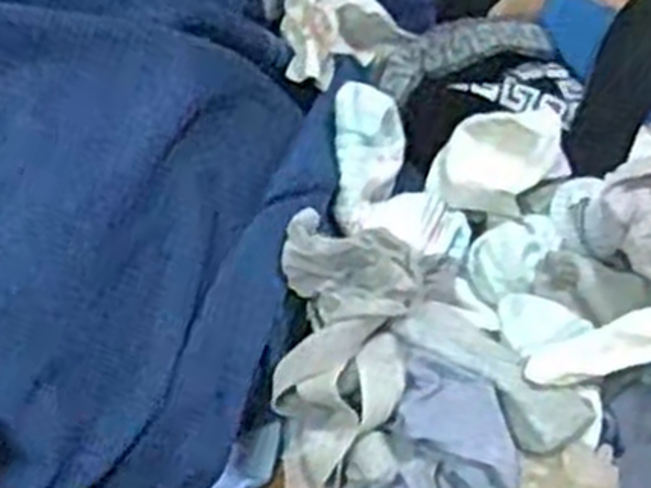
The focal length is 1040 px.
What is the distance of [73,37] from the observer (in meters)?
0.65

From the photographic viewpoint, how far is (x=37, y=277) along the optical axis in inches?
23.62

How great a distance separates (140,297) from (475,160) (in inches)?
12.19

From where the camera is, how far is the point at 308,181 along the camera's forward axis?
0.72 metres

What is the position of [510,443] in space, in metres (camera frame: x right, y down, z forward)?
(0.112, 0.122, 0.637)

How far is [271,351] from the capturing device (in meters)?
0.68

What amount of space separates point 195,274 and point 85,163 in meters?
0.10

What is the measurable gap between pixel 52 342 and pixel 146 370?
61 mm

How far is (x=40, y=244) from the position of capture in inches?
23.69

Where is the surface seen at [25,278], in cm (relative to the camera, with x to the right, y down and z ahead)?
(-17.6, 2.0, 59.7)

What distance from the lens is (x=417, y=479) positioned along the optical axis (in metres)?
0.62

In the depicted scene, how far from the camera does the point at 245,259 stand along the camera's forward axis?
670mm

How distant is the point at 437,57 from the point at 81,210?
0.39 meters

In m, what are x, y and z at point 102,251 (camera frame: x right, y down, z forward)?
(-0.134, 0.005, 0.616)

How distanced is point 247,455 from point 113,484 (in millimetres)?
111

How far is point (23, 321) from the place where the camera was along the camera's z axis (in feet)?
1.96

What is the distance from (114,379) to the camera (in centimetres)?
61.9

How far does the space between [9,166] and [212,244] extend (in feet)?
0.44
